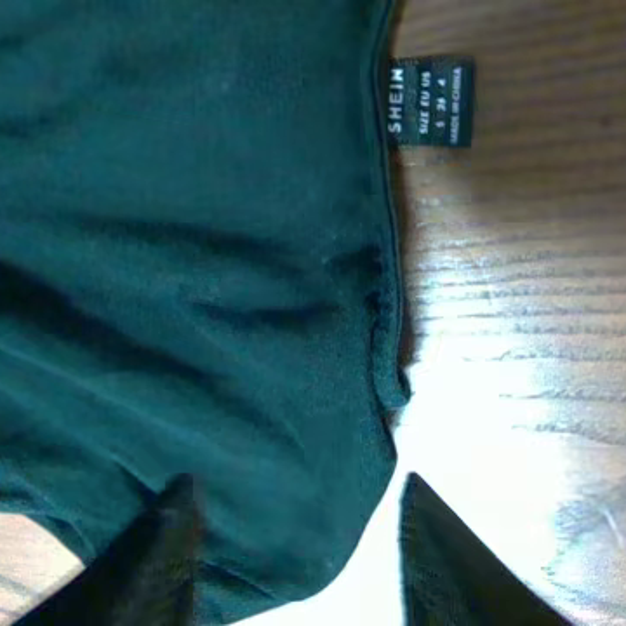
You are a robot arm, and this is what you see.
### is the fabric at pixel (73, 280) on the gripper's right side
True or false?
false

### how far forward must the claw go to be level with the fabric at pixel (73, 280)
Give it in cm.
~9.7 cm

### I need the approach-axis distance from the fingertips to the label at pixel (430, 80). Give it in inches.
~3.0 in

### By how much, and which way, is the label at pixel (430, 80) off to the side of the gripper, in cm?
3.2 cm right

